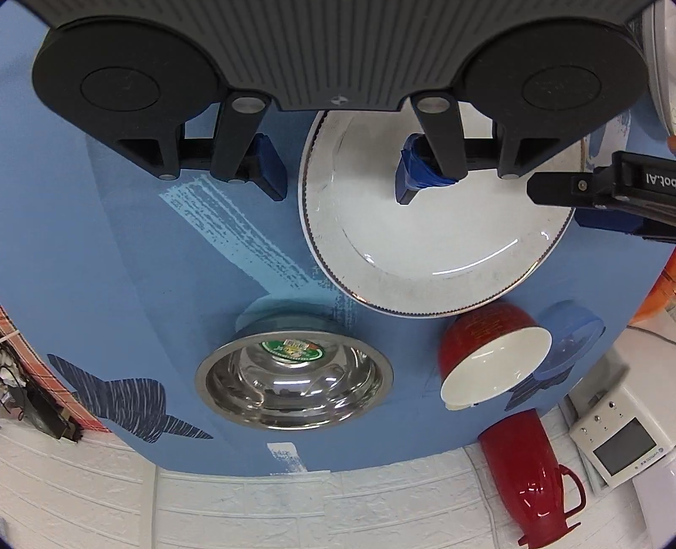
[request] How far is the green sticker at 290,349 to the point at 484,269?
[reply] 16.2 centimetres
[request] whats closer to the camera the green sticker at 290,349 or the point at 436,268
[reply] The point at 436,268
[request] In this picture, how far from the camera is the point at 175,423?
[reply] 33.9 centimetres
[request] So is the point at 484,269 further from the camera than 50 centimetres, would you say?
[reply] No
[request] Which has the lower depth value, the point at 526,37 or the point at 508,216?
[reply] The point at 526,37
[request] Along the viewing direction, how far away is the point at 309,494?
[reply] 50.5 centimetres
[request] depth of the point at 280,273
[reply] 20.8 centimetres
